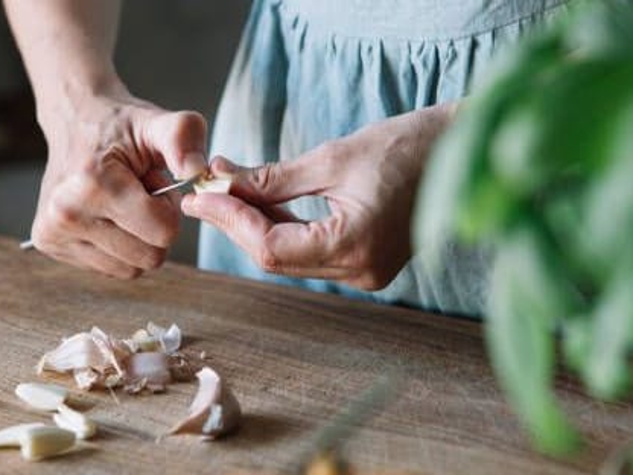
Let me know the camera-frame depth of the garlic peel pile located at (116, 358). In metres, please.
0.892
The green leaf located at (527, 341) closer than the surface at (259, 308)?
Yes
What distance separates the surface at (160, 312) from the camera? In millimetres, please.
985
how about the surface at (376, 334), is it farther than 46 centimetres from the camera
Yes
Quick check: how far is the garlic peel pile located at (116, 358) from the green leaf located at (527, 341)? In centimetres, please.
33.4
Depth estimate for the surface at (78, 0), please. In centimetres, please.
105.1
